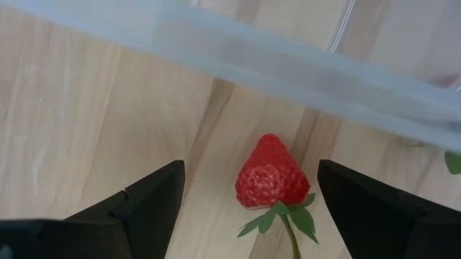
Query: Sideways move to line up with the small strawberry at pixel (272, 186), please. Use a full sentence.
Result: The left-right offset of the small strawberry at pixel (272, 186) with respect to the end effector is 6 mm to the right.
